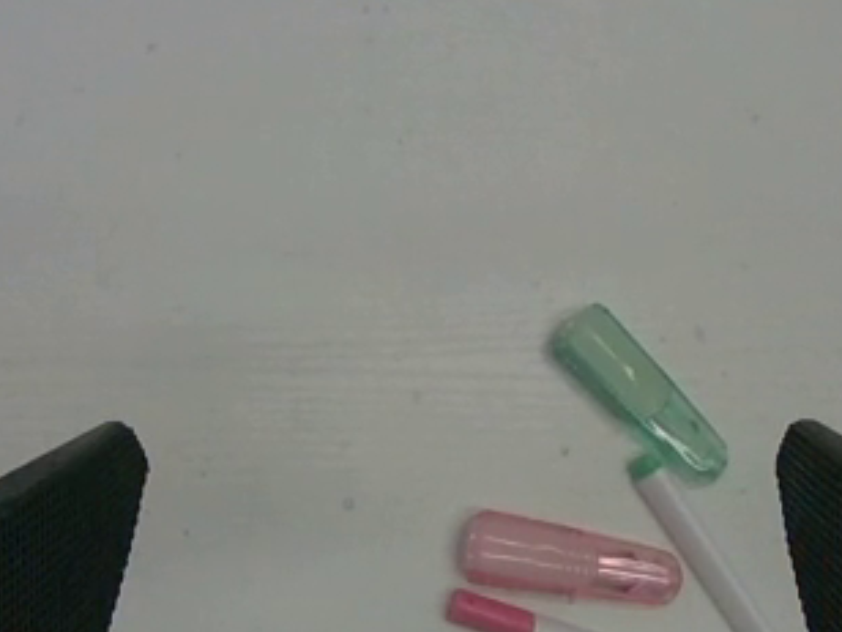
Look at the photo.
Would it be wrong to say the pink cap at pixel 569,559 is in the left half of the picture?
yes
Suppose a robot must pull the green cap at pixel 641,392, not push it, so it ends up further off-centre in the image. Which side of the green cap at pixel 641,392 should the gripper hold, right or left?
right
